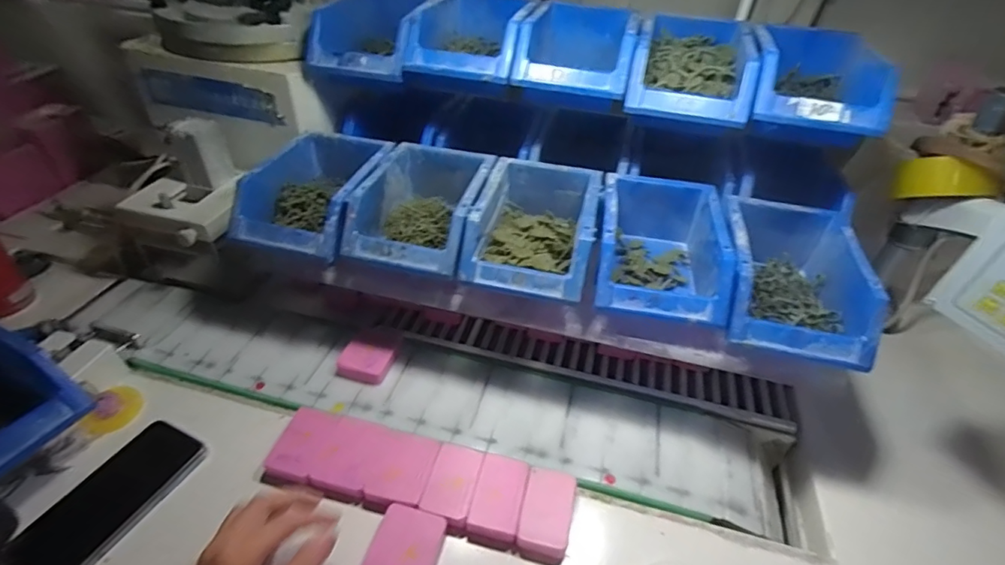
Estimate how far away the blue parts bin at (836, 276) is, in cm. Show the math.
Edge pixels: (805, 207), (807, 360)
True span ≈ 15.1 cm
Apparent span = sqrt((807 - 805)^2 + (360 - 207)^2) = 153 px
Focal length ≈ 500 px
Depth = focal length * true span / apparent span = 500 * 15.1 / 153 = 49.3 cm
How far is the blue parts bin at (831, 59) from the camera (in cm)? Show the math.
Edge pixels: (756, 85), (898, 85)
True span ≈ 15.3 cm
Apparent span = 898 - 756 = 142 px
Depth = focal length * true span / apparent span = 500 * 15.3 / 142 = 53.9 cm
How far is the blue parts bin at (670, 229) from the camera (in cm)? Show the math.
Edge pixels: (674, 180), (656, 318)
True span ≈ 14.6 cm
Apparent span = sqrt((674 - 656)^2 + (318 - 180)^2) = 139 px
Depth = focal length * true span / apparent span = 500 * 14.6 / 139 = 52.5 cm
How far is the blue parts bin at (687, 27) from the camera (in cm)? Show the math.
Edge pixels: (632, 60), (757, 79)
True span ≈ 14.6 cm
Apparent span = sqrt((757 - 632)^2 + (79 - 60)^2) = 126 px
Depth = focal length * true span / apparent span = 500 * 14.6 / 126 = 57.9 cm
